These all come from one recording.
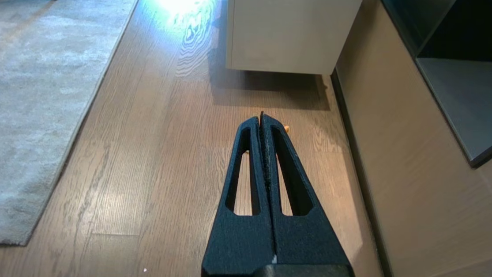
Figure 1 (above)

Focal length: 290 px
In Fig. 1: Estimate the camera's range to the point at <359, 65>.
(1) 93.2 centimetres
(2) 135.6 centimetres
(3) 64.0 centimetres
1
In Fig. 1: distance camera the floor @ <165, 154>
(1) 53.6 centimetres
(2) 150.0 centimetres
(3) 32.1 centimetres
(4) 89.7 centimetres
4
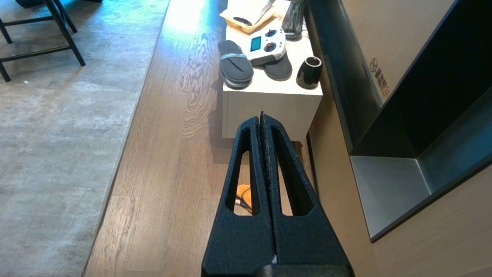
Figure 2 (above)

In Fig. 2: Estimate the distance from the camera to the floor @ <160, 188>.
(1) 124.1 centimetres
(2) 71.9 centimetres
1
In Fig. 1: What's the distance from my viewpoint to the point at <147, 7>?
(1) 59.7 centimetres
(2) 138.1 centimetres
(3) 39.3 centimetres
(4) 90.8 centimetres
2
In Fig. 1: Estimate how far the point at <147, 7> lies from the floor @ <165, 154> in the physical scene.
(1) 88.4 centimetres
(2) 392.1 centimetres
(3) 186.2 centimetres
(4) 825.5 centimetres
1
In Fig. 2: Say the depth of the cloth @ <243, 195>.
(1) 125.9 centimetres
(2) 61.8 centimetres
1
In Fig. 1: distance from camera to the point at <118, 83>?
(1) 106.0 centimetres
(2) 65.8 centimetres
1
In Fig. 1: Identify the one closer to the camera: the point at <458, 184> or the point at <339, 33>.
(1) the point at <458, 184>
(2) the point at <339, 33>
1
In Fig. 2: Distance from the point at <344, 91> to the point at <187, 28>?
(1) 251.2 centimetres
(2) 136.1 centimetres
2
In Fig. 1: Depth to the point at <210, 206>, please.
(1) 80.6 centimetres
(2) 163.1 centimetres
1
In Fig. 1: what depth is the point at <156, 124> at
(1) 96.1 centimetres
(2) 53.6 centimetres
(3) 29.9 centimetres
1
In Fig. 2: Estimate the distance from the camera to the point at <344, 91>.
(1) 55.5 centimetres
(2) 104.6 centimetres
2
